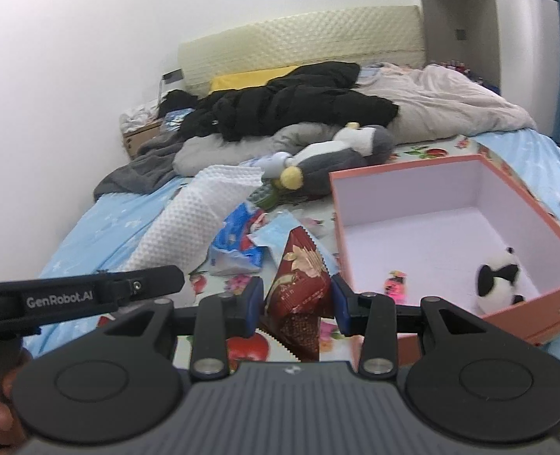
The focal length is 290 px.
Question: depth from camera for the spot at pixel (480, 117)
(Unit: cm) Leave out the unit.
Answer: 74.4

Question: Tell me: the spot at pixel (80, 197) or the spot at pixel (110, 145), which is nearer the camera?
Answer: spot at pixel (80, 197)

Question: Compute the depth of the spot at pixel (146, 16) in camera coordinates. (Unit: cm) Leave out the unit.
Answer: 171.4

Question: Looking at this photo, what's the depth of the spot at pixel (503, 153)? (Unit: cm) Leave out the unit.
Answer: 64.0

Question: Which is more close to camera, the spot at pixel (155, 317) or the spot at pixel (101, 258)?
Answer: spot at pixel (155, 317)

